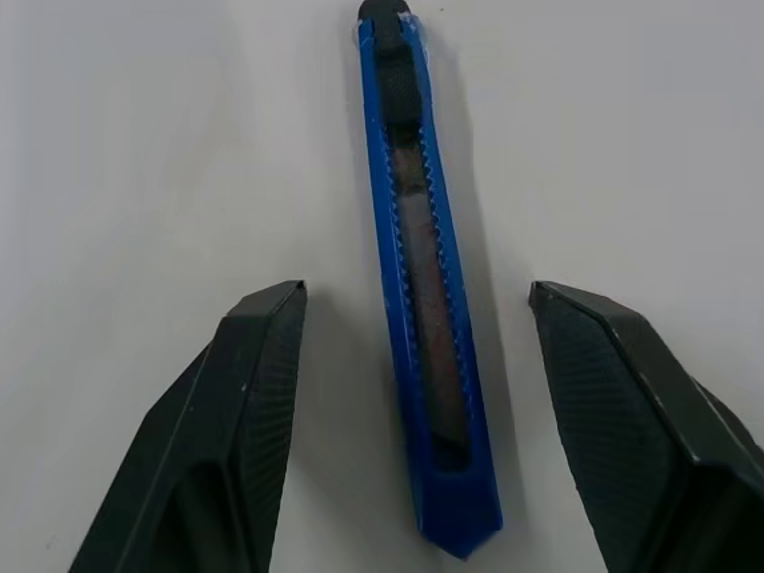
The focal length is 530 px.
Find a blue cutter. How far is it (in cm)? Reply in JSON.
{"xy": [454, 480], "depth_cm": 9.1}
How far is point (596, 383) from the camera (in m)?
0.075
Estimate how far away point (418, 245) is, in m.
0.101
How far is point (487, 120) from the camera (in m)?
0.117
